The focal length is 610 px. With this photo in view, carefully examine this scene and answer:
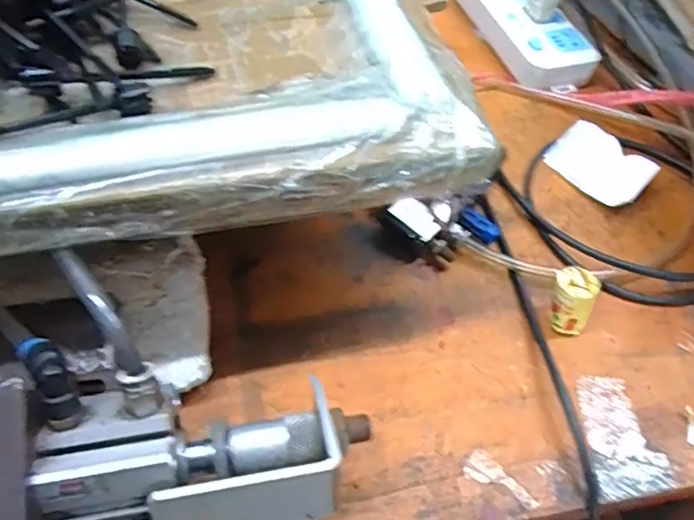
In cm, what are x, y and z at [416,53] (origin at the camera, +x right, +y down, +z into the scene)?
(3.7, -11.0, 32.5)

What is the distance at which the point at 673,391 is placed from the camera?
379 mm

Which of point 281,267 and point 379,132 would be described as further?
point 281,267

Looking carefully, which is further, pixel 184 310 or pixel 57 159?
pixel 184 310

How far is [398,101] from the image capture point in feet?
0.968

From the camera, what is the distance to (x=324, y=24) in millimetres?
352

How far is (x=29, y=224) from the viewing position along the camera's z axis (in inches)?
10.10

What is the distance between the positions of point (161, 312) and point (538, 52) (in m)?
0.399

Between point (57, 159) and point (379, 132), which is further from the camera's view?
point (379, 132)

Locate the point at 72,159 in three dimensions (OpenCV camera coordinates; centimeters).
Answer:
(-11.7, -4.3, 26.3)

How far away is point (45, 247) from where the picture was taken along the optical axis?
26.2 cm

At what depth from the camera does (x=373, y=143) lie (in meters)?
0.286

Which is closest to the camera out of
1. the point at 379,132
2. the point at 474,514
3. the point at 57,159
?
the point at 57,159

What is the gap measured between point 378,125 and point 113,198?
124 millimetres

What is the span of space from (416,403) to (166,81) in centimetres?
22.6

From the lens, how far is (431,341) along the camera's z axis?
385mm

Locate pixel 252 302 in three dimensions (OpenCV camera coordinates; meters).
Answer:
(-0.062, 0.028, 0.398)

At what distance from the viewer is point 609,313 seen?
410mm

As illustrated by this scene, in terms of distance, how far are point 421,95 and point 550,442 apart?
213 millimetres

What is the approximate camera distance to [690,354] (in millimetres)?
393

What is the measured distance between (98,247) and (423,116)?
0.191 meters

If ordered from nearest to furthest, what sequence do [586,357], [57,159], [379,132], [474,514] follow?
[57,159] → [379,132] → [474,514] → [586,357]

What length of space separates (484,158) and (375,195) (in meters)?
0.061
